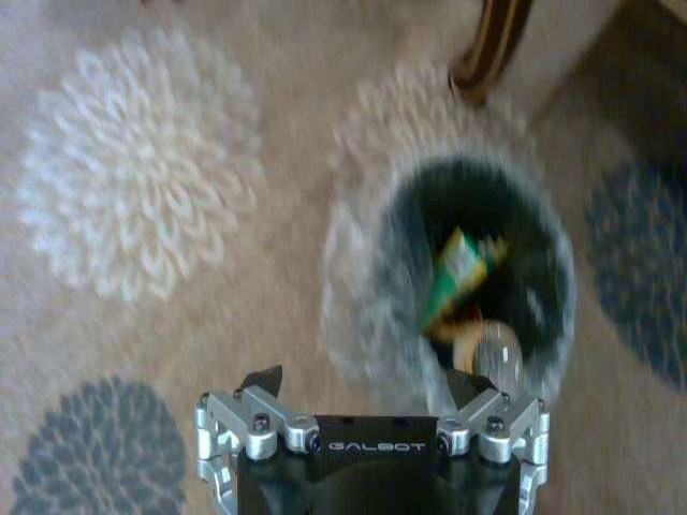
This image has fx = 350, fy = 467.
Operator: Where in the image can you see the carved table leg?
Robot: (x=488, y=47)
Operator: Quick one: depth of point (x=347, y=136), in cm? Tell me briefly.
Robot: Its depth is about 73.4 cm.
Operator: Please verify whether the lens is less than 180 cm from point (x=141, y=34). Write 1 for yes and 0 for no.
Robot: 1
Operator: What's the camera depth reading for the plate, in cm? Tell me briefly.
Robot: I can't tell, because I don't see any plate.
